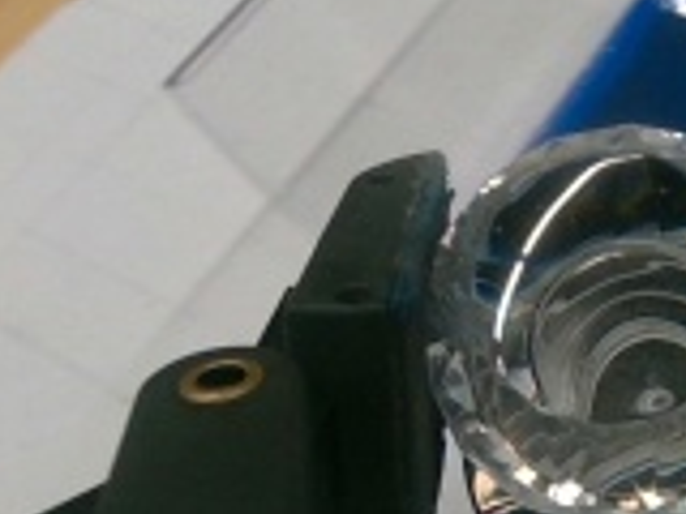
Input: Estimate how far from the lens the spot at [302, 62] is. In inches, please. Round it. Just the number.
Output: 9
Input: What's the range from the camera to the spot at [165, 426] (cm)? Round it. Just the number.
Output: 8
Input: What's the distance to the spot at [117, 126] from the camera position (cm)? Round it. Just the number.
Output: 35
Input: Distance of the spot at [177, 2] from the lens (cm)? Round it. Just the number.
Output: 38
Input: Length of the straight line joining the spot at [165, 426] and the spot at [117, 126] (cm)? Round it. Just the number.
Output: 29
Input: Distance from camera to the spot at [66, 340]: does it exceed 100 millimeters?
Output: Yes.
